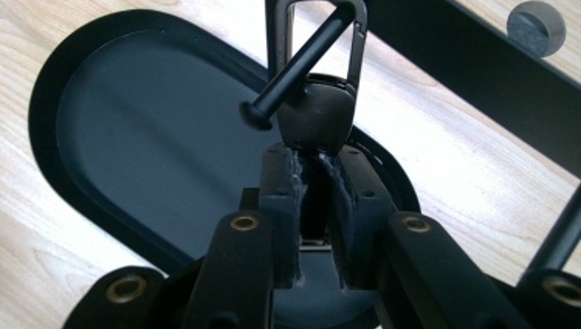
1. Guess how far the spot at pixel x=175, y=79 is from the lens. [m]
It's 0.261 metres away.
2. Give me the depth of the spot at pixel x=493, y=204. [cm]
Maybe 26.8 centimetres.
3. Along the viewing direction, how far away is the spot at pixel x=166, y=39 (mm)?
262 millimetres from the camera.
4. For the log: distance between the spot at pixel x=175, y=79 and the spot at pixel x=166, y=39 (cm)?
~3.3 centimetres
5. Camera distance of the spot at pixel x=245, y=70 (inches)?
Approximately 10.2 inches.
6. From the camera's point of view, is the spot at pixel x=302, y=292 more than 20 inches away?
no
